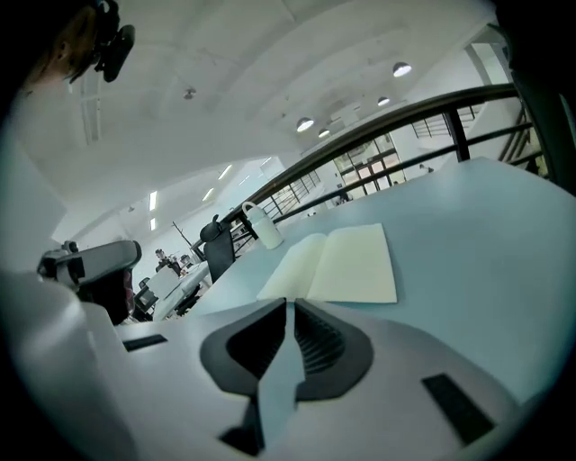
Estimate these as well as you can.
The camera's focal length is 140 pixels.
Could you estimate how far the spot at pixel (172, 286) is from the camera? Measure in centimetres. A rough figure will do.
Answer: around 107 cm
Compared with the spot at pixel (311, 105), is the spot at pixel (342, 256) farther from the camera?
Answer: nope
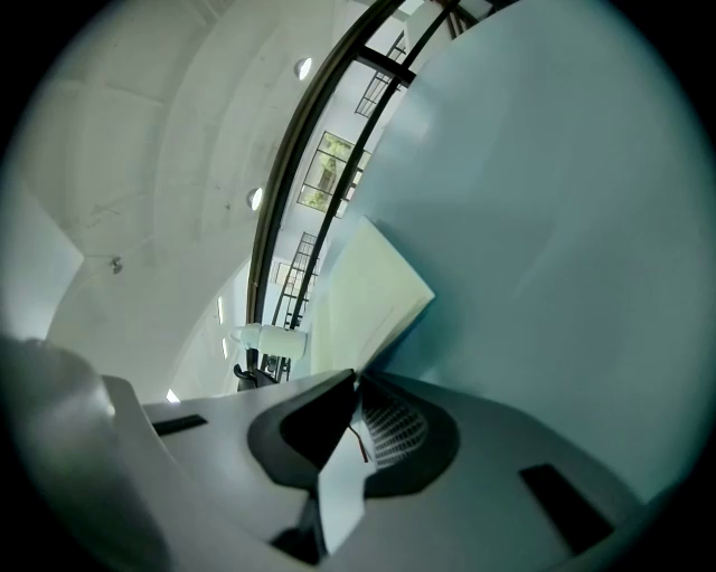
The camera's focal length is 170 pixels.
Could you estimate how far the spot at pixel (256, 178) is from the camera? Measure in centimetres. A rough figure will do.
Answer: around 436 cm
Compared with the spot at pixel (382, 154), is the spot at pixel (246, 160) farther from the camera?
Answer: yep
